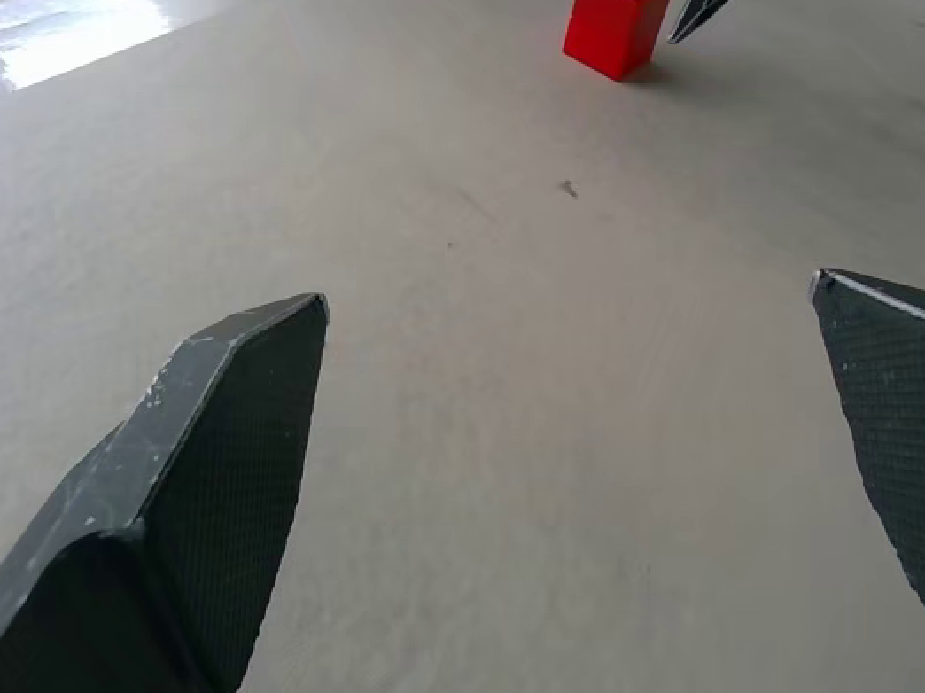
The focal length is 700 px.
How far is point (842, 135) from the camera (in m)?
0.298
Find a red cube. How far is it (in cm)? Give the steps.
Pixel: (615, 18)
Edge pixels: (573, 3), (659, 30)
Size in the image = sqrt((659 - 573)**2 + (30 - 3)**2) = 90 px
Physical size ~ 3.9 cm
Depth = focal length * physical size / size in the image = 700 * 3.9 / 90 = 30.3 cm
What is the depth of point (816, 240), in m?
0.246
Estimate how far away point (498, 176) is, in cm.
24.3
